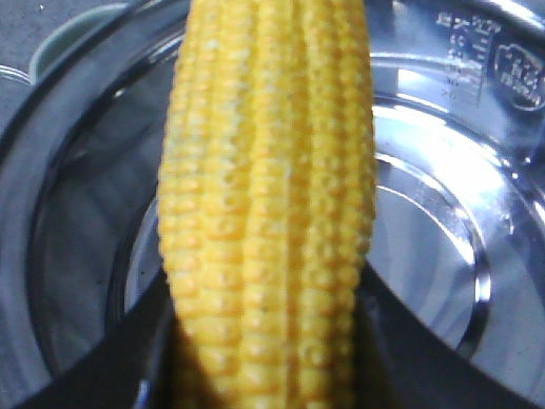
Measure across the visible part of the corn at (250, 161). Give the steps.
True size ≈ 3.9 cm
Opposite edges: (161, 161), (374, 161)
Size in the image = 374 - 161 = 213 px
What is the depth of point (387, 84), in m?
0.263
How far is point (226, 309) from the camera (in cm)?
7.9
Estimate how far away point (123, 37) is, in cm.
23.2
